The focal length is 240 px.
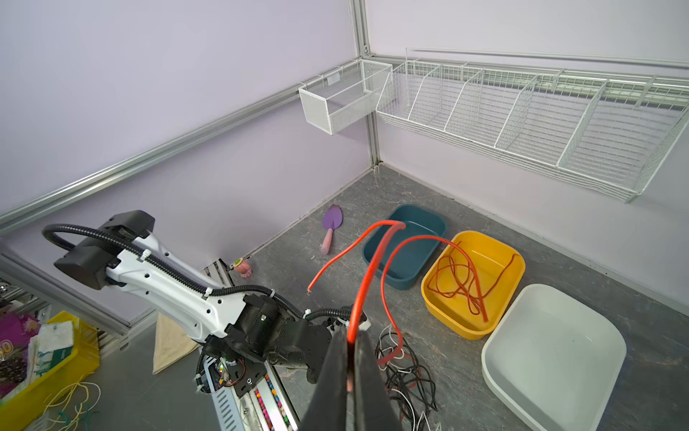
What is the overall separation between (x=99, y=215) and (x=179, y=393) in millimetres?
434

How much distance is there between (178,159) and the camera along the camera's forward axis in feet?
2.054

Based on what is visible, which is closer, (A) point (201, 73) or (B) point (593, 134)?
(B) point (593, 134)

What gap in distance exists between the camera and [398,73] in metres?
0.777

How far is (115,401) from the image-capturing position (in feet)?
1.880

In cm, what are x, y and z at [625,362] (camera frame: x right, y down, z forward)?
(52.5, 27.7, 45.7)

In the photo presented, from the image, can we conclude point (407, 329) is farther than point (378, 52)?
No

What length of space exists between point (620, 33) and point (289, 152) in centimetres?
78.3

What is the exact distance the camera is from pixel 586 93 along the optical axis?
17.84 inches

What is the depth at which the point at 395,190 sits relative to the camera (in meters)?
0.919

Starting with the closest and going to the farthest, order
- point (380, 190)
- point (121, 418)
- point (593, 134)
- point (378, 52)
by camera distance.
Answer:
1. point (593, 134)
2. point (121, 418)
3. point (378, 52)
4. point (380, 190)

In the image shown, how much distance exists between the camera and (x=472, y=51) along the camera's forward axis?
587 millimetres

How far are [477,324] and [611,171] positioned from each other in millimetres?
412

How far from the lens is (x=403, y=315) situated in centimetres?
59.2

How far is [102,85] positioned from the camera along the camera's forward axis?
0.495 meters

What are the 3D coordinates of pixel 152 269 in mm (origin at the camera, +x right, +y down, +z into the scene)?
(-270, 79, 331)

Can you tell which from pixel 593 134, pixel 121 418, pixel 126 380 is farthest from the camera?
pixel 126 380

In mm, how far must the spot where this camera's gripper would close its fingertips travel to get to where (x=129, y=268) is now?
366

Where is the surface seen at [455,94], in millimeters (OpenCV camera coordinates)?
(296, -292, 666)

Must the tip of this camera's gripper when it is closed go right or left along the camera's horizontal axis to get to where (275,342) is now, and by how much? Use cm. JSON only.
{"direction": "left", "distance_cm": 11.4}

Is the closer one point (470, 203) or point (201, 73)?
point (201, 73)

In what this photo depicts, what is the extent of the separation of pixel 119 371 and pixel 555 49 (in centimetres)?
121.9

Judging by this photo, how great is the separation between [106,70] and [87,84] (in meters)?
0.043

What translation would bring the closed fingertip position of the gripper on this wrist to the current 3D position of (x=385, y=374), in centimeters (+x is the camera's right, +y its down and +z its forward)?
(8.1, 28.3, 42.2)

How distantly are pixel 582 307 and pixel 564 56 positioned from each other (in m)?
0.463

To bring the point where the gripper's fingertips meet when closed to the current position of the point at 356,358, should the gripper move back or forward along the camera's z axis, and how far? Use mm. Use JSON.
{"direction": "back", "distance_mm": 17}

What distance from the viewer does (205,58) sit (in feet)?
1.904
